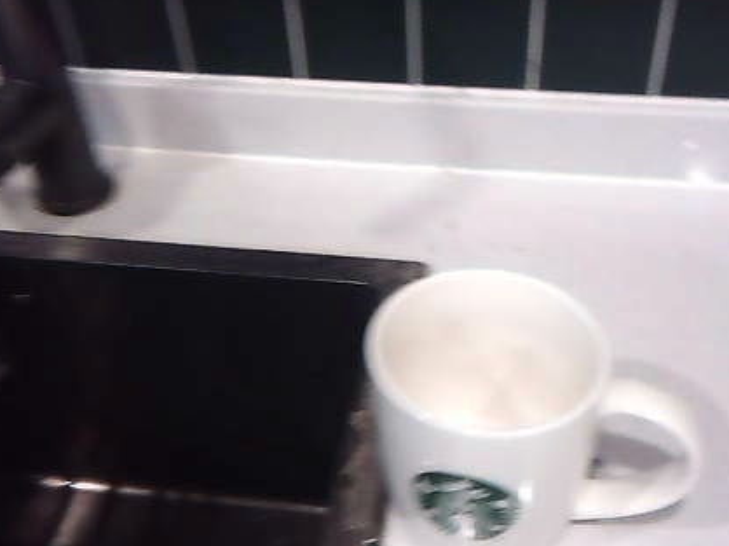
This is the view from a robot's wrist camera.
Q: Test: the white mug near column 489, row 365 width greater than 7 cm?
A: Yes
